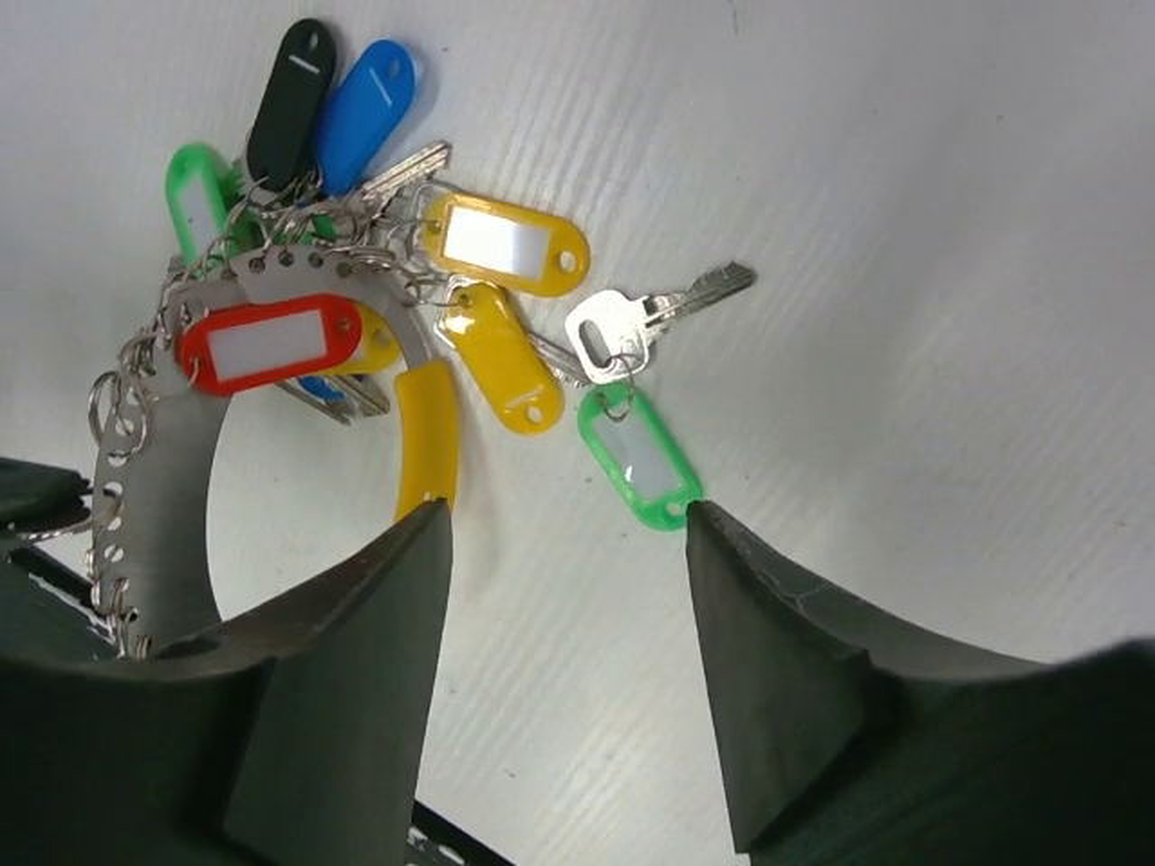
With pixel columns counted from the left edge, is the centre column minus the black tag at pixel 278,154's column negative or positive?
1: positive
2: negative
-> 1
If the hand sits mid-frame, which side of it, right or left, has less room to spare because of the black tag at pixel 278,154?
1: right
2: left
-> 2
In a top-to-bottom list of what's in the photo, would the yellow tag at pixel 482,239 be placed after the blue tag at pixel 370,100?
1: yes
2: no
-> 1
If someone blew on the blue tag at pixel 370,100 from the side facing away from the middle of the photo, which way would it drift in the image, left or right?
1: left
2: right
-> 2
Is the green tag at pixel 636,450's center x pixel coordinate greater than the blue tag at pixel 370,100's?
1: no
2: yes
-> 2
